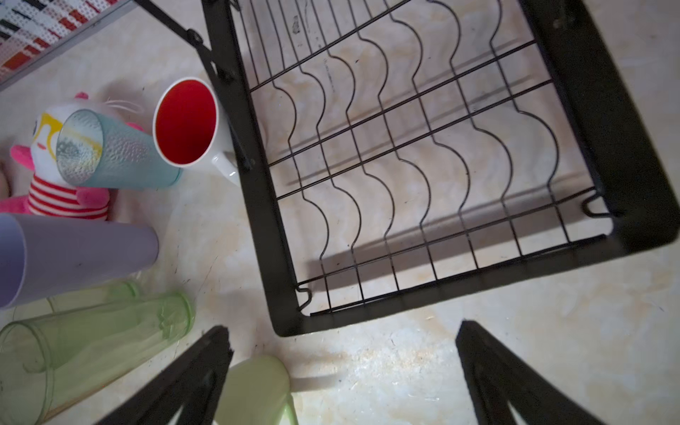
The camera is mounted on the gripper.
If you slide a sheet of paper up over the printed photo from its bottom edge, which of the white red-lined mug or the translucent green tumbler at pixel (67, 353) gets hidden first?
The translucent green tumbler
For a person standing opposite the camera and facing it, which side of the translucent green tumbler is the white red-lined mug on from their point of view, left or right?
Left
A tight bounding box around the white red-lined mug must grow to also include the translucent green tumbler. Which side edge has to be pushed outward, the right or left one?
Left
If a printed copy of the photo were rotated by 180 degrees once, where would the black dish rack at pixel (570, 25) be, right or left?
Left
